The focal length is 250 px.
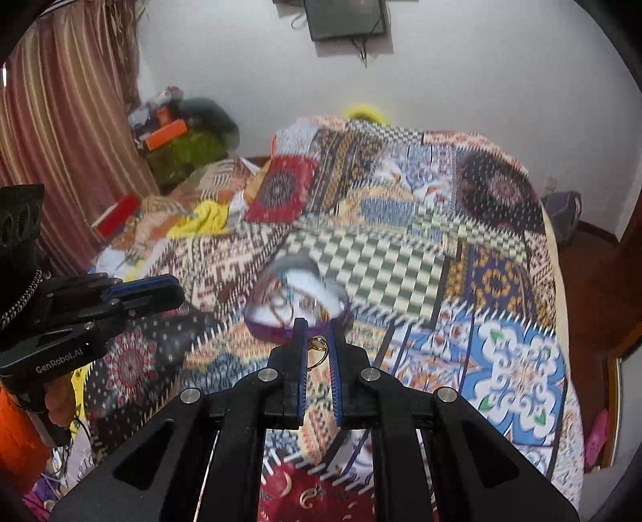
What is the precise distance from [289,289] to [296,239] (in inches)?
3.69

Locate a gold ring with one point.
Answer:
(319, 345)

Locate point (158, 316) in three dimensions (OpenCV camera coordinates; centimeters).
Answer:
(-19.6, 6.4, 26.5)

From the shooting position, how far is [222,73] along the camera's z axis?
120.3 cm

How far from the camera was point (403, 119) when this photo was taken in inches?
44.06

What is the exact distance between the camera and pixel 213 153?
5.032ft

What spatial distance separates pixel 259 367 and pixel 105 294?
14.9cm

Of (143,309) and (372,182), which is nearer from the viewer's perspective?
(143,309)

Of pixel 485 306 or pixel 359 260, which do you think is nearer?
pixel 485 306

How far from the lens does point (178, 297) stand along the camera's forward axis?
14.2 centimetres

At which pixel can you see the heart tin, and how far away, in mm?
(297, 297), 245 mm

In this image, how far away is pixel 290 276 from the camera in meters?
0.265

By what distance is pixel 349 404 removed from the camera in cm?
6.9

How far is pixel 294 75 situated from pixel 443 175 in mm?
1148

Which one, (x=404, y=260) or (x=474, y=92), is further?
(x=474, y=92)

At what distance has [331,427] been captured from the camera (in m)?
0.167

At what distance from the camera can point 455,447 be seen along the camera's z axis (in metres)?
0.044

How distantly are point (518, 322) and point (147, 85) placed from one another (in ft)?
8.455

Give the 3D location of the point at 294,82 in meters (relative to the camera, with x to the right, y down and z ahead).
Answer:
(-0.109, -1.071, 1.159)
